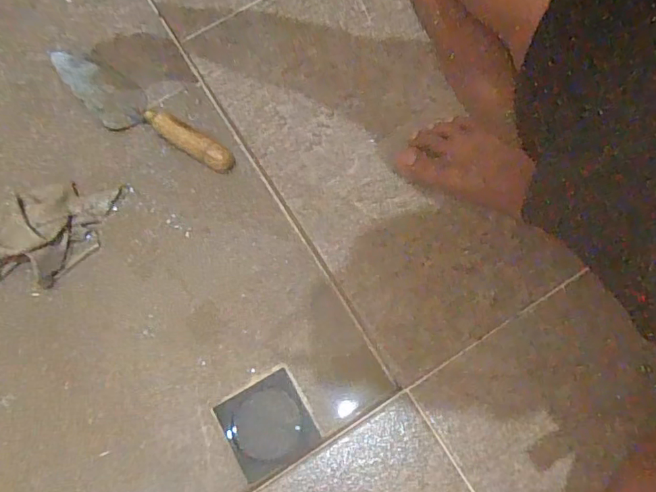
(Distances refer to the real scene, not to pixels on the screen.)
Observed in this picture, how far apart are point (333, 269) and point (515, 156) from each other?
0.763 ft

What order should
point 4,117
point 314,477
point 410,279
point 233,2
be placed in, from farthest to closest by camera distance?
point 4,117, point 233,2, point 410,279, point 314,477

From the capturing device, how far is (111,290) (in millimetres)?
658

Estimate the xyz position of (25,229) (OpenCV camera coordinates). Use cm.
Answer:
(-36.9, -2.0, 62.0)

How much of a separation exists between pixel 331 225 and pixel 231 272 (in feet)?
0.544

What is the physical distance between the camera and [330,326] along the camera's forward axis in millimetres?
638

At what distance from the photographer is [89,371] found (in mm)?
630

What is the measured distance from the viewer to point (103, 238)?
0.668 m

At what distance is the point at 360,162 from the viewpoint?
1.955 feet

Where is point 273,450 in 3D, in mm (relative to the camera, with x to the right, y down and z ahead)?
(-65, 242, 603)

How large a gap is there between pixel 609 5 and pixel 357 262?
1.125 feet

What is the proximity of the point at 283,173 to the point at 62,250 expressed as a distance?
1.031ft

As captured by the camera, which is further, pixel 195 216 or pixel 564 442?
pixel 195 216

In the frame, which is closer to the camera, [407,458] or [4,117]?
[407,458]

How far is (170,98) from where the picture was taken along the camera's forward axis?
73.1cm

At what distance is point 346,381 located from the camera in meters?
0.622

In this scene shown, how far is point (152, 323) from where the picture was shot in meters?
0.645

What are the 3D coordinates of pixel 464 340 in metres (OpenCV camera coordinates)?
(0.146, 0.101, 0.542)

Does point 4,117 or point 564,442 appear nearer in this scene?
point 564,442

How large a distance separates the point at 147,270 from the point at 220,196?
0.135 meters

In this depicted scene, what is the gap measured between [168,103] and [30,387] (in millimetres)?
415

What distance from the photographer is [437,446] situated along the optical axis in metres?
0.512

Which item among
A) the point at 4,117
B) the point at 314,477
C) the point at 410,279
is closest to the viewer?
the point at 314,477
